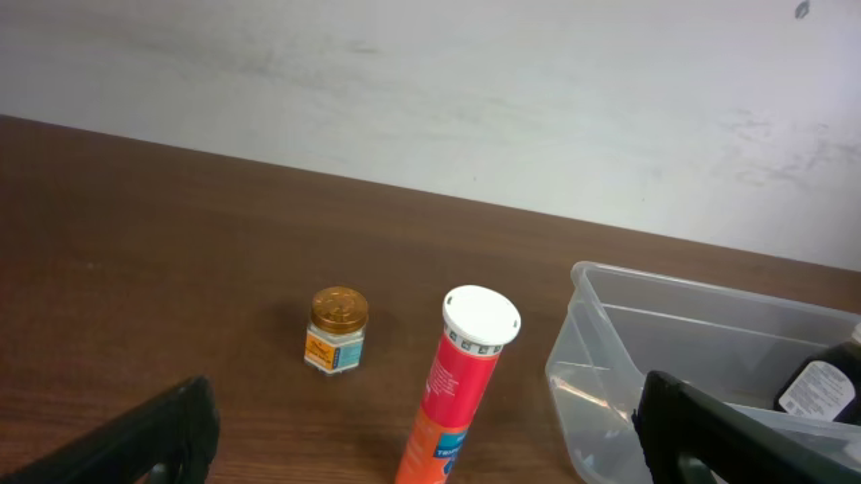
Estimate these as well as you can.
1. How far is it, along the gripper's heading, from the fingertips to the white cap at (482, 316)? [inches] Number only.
3.1
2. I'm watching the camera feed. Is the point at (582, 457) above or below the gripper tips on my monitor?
below
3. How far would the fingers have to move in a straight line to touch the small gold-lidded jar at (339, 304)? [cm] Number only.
21.4
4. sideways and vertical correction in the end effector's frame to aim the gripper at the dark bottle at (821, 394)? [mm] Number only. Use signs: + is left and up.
(-309, -186)
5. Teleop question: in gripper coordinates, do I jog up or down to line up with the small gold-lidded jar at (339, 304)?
down
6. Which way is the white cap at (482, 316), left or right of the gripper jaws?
right
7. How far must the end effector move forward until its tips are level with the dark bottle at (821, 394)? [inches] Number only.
7.3
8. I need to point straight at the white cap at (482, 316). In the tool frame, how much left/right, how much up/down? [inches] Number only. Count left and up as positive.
(-0.9, -1.4)
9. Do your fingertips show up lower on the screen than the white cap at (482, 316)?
yes
